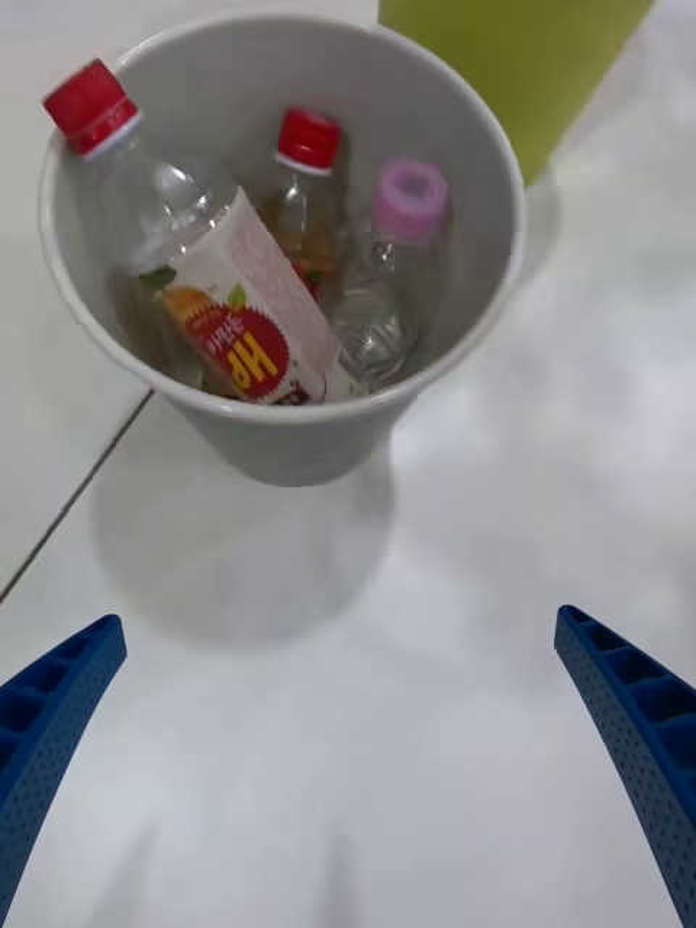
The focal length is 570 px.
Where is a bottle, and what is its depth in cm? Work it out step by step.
Location: (383, 308)
Opposite edges: (353, 259), (433, 288)
Size in the image = sqrt((433 - 353)^2 + (288 - 259)^2) = 85 px
True size: about 4.7 cm
Depth = focal length * true size / size in the image = 570 * 4.7 / 85 = 31.5 cm
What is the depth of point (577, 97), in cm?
41.7
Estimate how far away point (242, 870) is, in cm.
37.5
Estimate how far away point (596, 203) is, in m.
0.531
